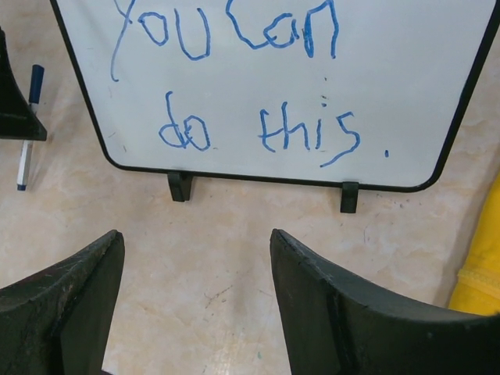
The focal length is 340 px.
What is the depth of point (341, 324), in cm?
7.6
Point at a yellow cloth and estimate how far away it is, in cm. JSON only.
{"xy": [497, 285], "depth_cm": 24.0}
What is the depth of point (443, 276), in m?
0.276
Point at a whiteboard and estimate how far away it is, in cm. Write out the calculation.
Position in the image: (304, 91)
Opposite edges: (84, 95), (470, 95)
Size in pixels = 470 − 84 = 386 px
Physical size ≈ 29.5 cm
Depth = focal length × physical size ÷ size in pixels = 340 × 29.5 ÷ 386 = 26.0 cm
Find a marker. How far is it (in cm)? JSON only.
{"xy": [37, 69], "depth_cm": 36.8}
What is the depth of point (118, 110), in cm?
30.5
